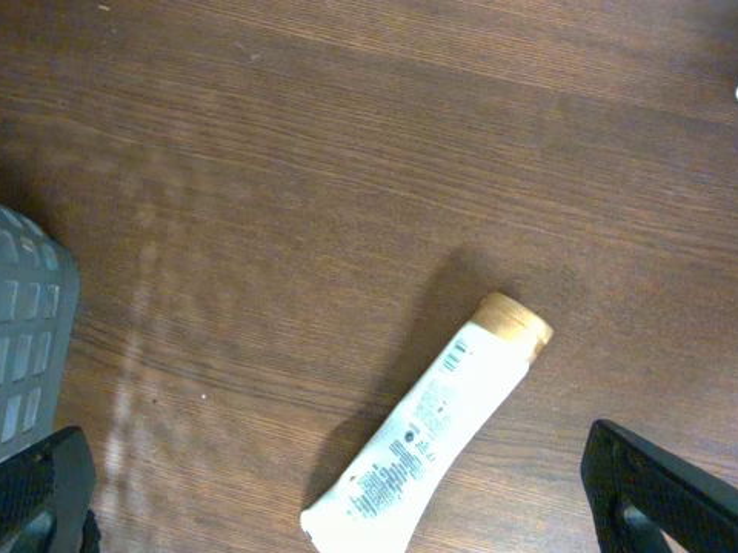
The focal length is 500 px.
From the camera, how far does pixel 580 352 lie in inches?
14.03

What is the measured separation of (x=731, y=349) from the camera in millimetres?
357

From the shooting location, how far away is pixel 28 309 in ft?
0.932

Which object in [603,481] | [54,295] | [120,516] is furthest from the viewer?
[120,516]

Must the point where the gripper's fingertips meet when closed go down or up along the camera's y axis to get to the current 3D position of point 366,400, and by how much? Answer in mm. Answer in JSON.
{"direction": "down", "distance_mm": 54}

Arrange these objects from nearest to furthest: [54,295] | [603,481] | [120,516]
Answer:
[603,481]
[54,295]
[120,516]

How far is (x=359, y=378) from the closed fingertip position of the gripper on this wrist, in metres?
0.262

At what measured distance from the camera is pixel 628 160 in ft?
1.199

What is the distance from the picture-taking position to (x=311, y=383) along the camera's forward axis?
354 millimetres

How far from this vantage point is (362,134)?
14.41 inches

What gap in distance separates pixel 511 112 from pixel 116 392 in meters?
0.353

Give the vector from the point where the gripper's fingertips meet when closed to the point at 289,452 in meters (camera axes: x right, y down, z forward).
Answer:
(-0.050, 0.091, 0.256)

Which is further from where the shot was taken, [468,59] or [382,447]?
[468,59]

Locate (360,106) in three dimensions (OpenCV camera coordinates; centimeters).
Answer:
(-0.7, -12.5, 36.7)

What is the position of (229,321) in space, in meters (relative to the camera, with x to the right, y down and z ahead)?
(-0.101, 0.033, 0.357)

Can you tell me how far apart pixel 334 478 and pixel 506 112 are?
29.0cm

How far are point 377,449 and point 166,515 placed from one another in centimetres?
16.2

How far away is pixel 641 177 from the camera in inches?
14.36

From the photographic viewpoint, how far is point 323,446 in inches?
13.84

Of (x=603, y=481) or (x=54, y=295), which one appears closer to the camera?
(x=603, y=481)

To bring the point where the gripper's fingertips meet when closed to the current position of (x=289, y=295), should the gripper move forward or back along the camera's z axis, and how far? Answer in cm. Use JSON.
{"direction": "forward", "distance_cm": 26.3}

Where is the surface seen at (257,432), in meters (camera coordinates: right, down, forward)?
(-0.080, 0.111, 0.352)

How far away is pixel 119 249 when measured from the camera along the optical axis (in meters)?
0.360

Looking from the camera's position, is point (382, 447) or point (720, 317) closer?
point (382, 447)

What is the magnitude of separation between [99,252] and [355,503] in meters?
0.255

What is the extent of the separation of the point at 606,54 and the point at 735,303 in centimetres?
19.9

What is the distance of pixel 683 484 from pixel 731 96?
15.59 inches
